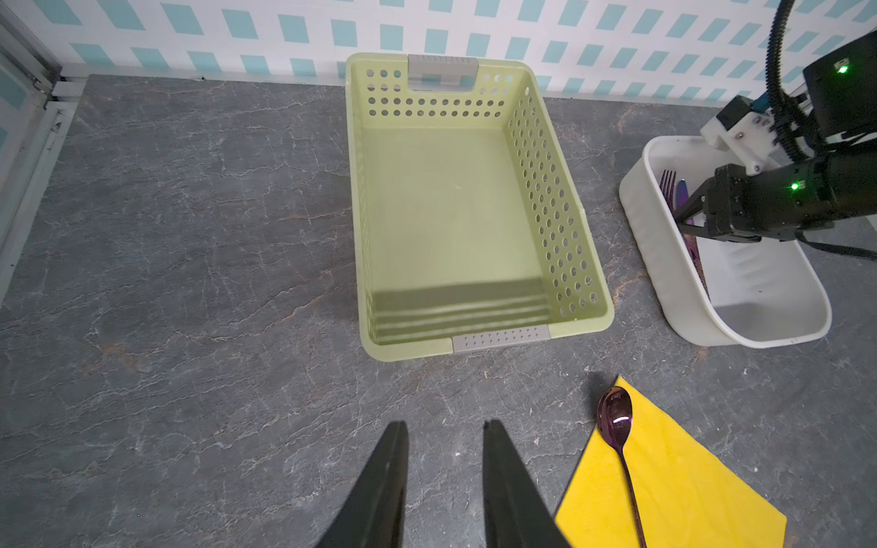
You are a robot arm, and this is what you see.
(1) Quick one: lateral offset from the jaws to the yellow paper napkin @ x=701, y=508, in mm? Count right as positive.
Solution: 247
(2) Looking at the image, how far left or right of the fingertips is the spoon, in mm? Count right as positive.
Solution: 169
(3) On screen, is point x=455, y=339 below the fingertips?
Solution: no
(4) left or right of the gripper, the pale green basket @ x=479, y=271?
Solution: right
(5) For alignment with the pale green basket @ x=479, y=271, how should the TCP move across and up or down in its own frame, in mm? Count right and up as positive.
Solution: (43, -71)
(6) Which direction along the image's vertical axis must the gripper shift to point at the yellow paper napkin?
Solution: down
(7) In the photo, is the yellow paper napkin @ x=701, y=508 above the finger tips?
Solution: no
